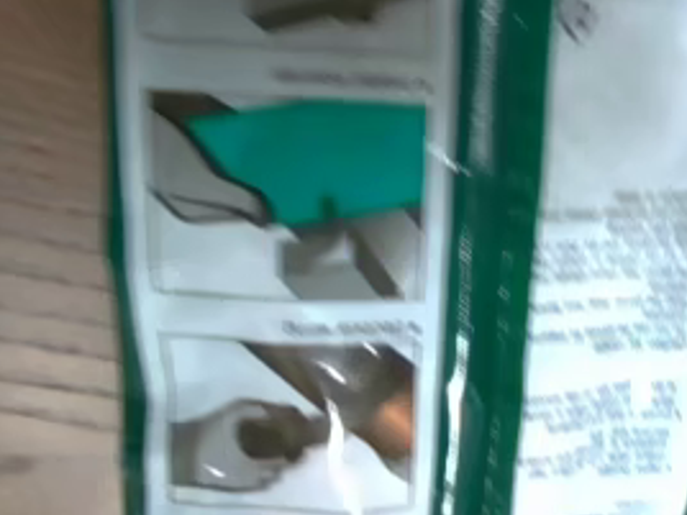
Input: Which one is closer to the lens, the spot at pixel <490, 257> or the spot at pixel <649, 503>, in this image? Tell me briefly.
Output: Pretty sure it's the spot at pixel <490, 257>.
Input: Calculate the distance from the spot at pixel <444, 372> to the spot at pixel <147, 47>. Tell me briefly.
Output: That's roughly 8.4 cm.
Input: From where this photo was taken, how far away is the spot at pixel <413, 359>? Tell me briefly.
Output: Somewhere near 17.3 cm.
Input: Find the depth of the spot at pixel <534, 134>. Tell me briefly.
Output: Its depth is about 16.6 cm.
Input: Let me know the depth of the spot at pixel <147, 47>. Tell me briefly.
Output: Roughly 15.8 cm from the viewpoint.
Input: Let me know the depth of the spot at pixel <444, 372>. Tell me briefly.
Output: It's about 17.5 cm away.
Input: Distance from the spot at pixel <649, 503> to the spot at pixel <588, 144>? Tell me briefly.
Output: Approximately 9.4 cm.
